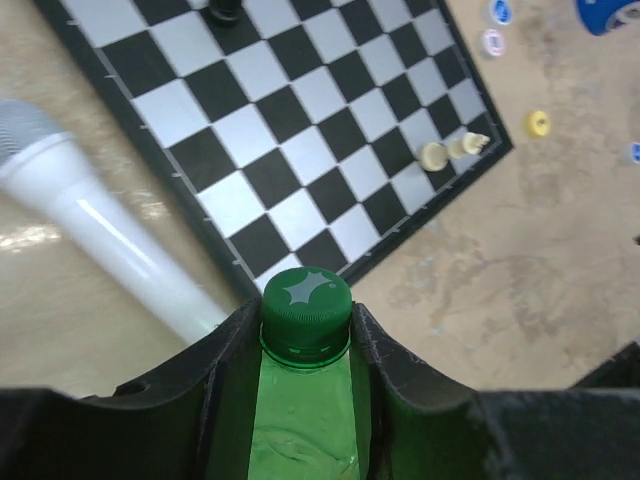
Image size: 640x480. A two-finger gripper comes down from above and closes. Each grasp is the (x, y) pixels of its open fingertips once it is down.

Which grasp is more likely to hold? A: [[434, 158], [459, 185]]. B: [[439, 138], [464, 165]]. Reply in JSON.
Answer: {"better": "B", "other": "slips"}

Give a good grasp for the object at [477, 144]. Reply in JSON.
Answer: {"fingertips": [[449, 129], [453, 168]]}

